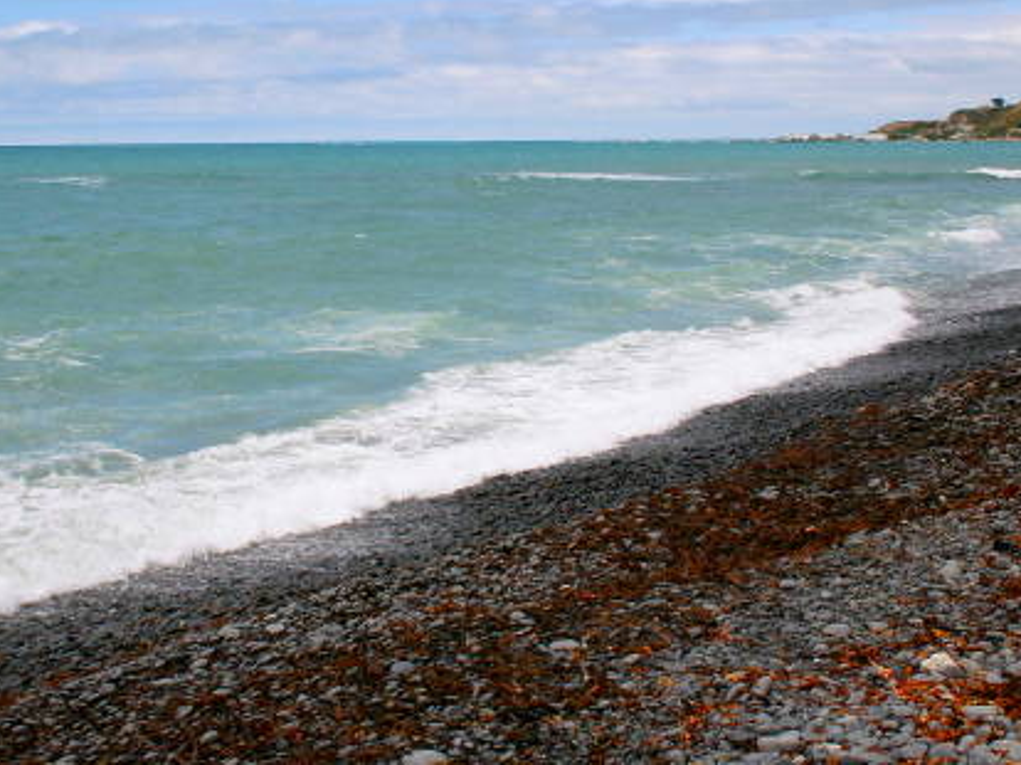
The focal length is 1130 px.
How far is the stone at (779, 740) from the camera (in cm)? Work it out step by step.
Opposite edges: (757, 745), (802, 739)
Actual size ≈ 23.9 cm
Apparent size = √((802 - 757)² + (745 - 739)²) = 45 px
Distance from the camera = focal length × actual size / apparent size = 1130 × 23.9 / 45 = 600.2 cm
